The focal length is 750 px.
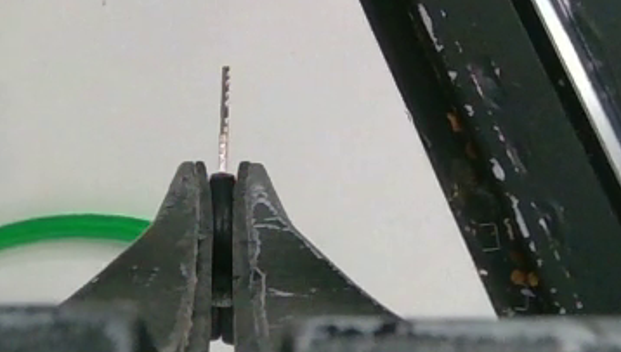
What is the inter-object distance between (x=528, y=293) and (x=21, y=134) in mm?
256

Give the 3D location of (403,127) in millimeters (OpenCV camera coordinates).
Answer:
(43, -24, 358)

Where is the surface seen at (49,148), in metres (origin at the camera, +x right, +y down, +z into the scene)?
(-0.131, -0.014, 0.364)

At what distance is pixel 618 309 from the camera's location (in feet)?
1.174

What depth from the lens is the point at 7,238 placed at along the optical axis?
0.360 meters

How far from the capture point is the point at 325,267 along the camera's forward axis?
9.5 cm

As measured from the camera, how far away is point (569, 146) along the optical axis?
0.354 meters

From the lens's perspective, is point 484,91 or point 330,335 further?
point 484,91

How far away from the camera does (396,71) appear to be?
0.367 metres

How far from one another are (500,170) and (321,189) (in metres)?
0.083

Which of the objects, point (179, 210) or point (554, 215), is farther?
point (554, 215)

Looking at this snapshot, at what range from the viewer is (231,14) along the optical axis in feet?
1.173

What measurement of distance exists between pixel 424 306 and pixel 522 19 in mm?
141

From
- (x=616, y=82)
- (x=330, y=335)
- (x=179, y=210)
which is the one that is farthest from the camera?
(x=616, y=82)

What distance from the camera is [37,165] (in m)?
0.365

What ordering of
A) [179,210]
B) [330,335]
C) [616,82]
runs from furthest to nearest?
[616,82] > [179,210] > [330,335]

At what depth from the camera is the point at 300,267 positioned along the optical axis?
94 mm

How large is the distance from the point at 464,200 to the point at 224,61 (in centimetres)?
13.3

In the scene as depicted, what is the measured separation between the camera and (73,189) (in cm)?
36.5

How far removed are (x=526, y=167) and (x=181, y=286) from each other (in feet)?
0.960

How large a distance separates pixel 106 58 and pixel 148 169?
0.194ft

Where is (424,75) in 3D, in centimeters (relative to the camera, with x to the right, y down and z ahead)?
(5.4, -5.0, 36.9)

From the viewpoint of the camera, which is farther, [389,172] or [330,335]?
[389,172]
